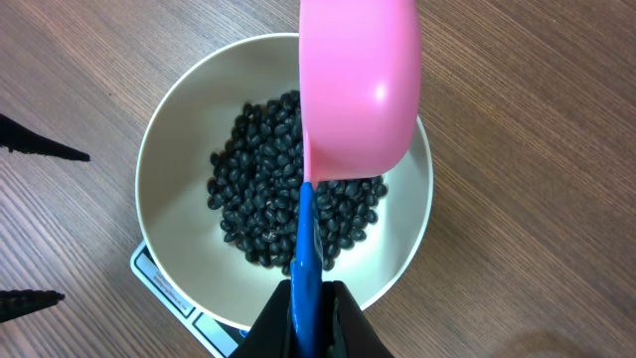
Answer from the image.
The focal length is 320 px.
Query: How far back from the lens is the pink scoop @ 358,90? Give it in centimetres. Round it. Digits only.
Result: 10
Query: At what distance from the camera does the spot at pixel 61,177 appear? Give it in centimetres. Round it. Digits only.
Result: 31
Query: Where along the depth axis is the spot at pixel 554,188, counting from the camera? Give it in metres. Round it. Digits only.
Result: 0.26
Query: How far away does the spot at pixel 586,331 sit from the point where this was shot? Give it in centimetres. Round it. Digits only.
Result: 24
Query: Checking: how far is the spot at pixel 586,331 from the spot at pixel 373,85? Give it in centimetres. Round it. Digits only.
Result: 28
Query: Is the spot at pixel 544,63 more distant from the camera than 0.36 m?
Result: No
